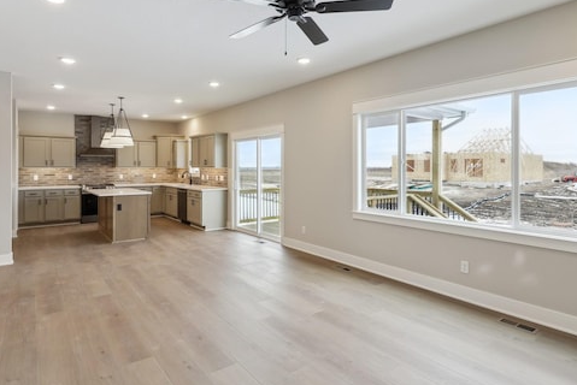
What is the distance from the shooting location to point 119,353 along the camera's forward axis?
8.48 ft

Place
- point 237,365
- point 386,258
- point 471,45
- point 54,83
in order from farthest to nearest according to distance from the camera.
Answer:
point 54,83, point 386,258, point 471,45, point 237,365

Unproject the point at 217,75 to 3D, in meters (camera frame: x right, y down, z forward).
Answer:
(-1.05, -1.74, 5.02)

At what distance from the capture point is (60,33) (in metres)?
3.37

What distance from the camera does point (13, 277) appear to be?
423 centimetres

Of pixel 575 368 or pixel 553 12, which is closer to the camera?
pixel 575 368

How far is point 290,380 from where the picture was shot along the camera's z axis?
7.53 ft

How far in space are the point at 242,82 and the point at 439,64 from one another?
2.94 metres

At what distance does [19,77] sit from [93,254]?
9.48 feet

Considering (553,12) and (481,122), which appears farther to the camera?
(481,122)

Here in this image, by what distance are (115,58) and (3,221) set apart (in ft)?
9.21

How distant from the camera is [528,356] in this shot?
2648 mm

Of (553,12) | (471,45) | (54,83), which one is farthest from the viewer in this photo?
(54,83)

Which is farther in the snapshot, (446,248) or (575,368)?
(446,248)

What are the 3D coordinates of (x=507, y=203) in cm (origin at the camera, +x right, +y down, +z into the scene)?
(212, 10, 347)

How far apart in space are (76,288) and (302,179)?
340 cm

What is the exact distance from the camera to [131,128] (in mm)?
9402

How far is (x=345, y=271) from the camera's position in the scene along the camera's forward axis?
4.63 m

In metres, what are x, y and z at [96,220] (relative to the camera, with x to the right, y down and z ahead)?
(-4.67, 0.68, 8.35)

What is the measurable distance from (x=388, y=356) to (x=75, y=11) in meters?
3.79

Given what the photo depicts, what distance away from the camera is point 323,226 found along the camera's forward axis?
5.32 m

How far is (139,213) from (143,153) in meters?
3.70

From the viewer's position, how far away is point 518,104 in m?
3.30
